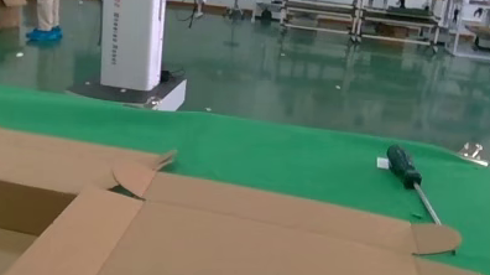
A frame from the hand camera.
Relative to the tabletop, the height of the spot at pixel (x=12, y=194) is 40 mm.
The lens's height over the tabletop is 284 mm.
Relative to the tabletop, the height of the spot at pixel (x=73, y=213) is 73 mm.
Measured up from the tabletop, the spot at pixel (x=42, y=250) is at 72 mm.
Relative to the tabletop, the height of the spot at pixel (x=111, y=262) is 57 mm.
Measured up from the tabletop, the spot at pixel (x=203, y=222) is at 58 mm.
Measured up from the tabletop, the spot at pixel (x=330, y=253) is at 55 mm.
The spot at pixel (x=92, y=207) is 70 mm above the tabletop.
